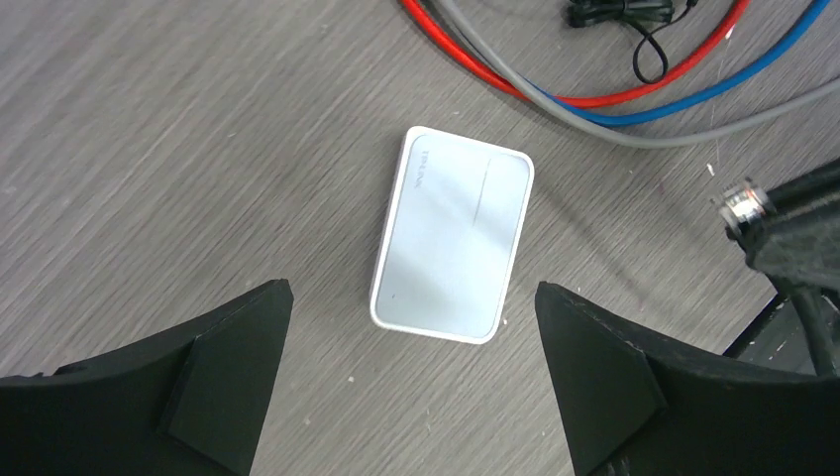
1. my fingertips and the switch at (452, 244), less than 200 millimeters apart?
Yes
